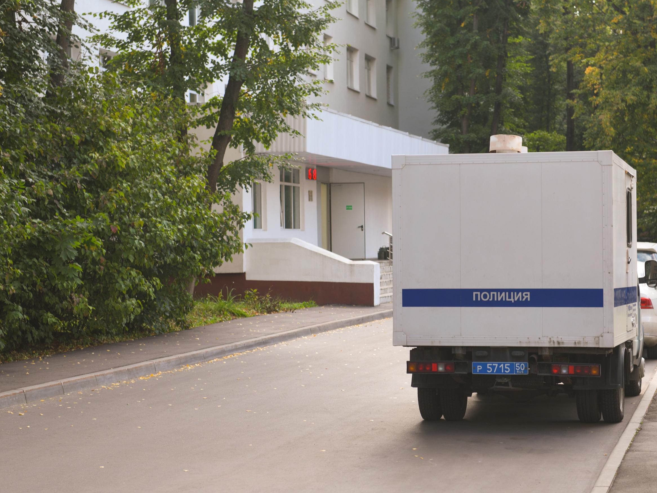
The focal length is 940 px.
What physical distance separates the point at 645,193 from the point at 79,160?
2899cm

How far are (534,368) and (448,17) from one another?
125 ft

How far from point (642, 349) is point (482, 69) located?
3332cm

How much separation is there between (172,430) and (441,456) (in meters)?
2.76

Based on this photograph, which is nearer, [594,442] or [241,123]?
[594,442]

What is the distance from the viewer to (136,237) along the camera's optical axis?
1475 centimetres

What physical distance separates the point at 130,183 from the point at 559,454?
9.51 metres

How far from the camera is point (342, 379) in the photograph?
40.4 feet

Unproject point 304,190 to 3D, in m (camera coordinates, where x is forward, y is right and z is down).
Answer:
(31.91, -0.80, -1.90)

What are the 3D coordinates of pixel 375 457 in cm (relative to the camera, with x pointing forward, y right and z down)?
(763, 38, 171)

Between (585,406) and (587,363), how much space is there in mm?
653

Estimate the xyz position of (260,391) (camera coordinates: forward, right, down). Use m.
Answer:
(11.43, -0.82, 1.76)

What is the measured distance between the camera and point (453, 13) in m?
43.9

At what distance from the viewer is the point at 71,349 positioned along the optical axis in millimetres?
14940

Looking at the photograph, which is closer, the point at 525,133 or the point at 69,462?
the point at 69,462

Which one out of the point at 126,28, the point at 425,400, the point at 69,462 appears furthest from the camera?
the point at 126,28

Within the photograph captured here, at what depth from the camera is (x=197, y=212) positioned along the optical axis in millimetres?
16351

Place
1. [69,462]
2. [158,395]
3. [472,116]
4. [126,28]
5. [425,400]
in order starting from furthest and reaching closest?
[472,116] > [126,28] > [158,395] > [425,400] > [69,462]

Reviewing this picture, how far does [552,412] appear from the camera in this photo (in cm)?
981

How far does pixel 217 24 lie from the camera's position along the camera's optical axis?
19003mm

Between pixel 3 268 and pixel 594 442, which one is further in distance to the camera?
pixel 3 268

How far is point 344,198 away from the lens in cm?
3630

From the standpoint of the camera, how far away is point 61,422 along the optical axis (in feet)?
31.5
